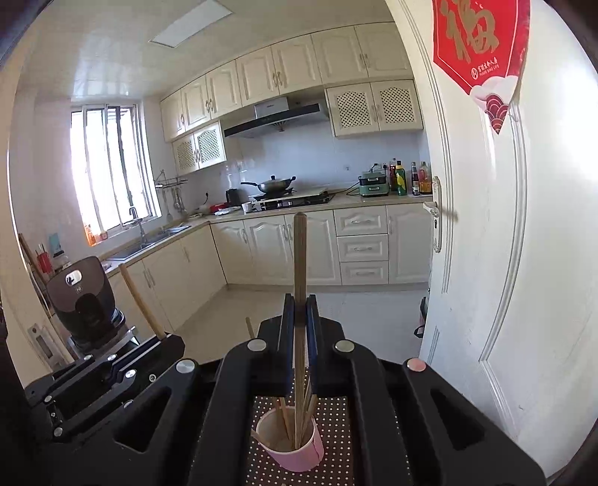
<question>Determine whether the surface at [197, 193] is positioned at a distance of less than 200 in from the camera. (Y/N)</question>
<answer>Y</answer>
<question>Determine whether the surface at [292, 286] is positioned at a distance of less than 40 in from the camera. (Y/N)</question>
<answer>N</answer>
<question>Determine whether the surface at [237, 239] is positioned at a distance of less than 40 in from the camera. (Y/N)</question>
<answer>N</answer>
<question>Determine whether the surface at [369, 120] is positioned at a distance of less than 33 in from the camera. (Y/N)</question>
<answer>N</answer>
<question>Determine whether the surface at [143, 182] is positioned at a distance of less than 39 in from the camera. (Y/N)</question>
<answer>N</answer>
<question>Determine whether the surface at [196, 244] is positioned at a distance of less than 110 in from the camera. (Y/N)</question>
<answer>Y</answer>
